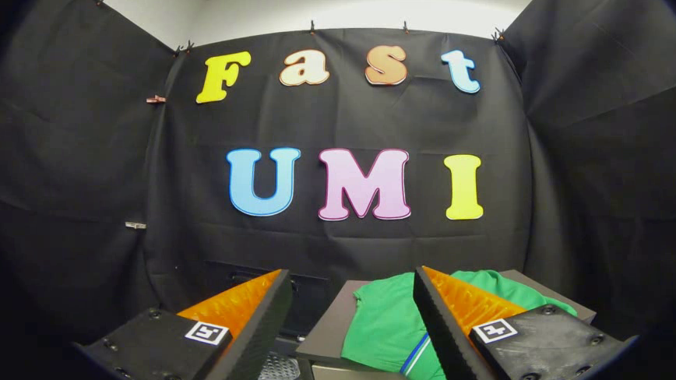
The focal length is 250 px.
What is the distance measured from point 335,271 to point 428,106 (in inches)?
34.01

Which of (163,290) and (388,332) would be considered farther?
(163,290)

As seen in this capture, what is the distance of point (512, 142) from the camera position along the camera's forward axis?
2.948 feet

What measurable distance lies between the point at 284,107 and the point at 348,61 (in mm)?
394

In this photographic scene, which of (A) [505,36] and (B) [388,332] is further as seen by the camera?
(A) [505,36]

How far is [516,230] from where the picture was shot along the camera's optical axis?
84.1cm

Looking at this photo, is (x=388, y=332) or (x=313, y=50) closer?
(x=388, y=332)

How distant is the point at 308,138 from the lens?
1.007 meters

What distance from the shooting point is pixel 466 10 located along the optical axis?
3.572ft

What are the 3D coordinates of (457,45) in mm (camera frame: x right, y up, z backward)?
(613, 845, -1007)

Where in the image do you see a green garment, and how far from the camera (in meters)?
(387, 329), 0.287 meters

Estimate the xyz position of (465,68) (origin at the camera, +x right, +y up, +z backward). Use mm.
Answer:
(605, 652, -975)

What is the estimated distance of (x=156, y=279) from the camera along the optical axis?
888 millimetres

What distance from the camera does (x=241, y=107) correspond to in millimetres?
1045

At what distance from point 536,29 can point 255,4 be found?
1848 millimetres

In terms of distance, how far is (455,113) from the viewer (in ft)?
3.186

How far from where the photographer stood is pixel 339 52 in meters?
1.060

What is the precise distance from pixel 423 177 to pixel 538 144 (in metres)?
0.569
